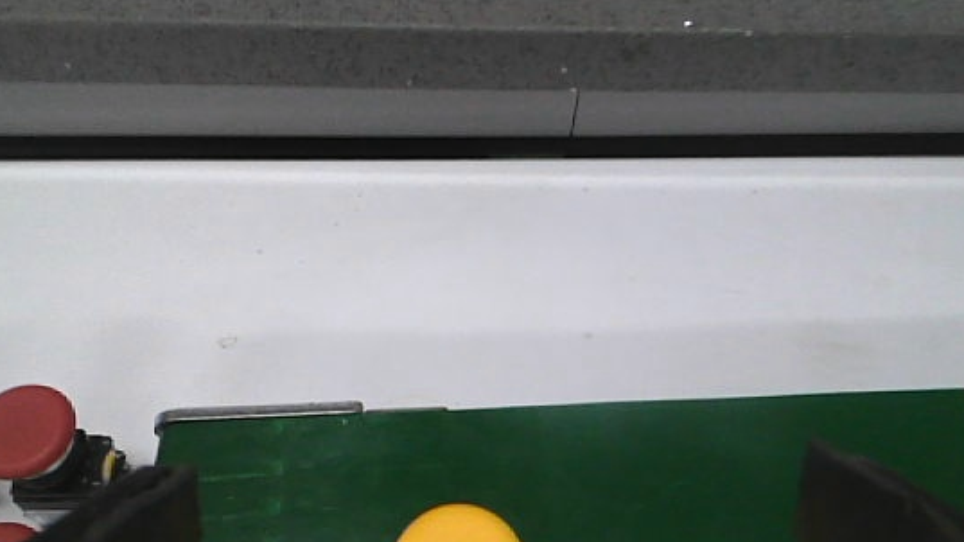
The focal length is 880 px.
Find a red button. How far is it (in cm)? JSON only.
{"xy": [22, 431], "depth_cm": 32.5}
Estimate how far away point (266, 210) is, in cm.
47.6
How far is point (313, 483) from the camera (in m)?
0.33
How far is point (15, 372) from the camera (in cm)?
42.0
